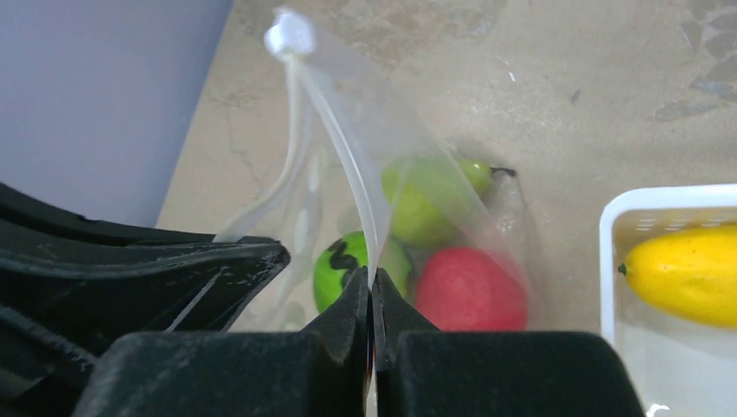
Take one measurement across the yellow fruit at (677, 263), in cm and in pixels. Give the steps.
Actual size ≈ 4.4 cm
Edges: (677, 232), (677, 315)
Size in the image = 315 − 232 = 83 px
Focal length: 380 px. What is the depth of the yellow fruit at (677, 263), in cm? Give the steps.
Depth = focal length × actual size / size in the image = 380 × 4.4 / 83 = 20.1 cm
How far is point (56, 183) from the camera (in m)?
0.461
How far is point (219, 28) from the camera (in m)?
0.550
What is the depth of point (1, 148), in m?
0.412
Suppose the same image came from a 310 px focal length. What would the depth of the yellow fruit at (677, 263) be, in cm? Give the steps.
Depth = focal length × actual size / size in the image = 310 × 4.4 / 83 = 16.4 cm
